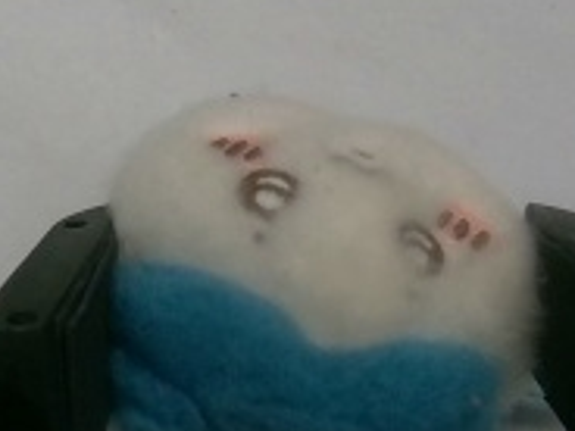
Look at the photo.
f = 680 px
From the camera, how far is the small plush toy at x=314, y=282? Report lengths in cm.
7.7
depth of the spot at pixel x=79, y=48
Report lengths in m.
0.150
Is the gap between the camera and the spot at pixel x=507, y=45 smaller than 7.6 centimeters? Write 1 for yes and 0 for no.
0
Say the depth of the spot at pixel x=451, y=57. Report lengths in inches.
6.7
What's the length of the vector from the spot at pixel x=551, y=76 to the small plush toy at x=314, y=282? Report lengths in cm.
12.3
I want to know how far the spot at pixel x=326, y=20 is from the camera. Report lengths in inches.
6.7
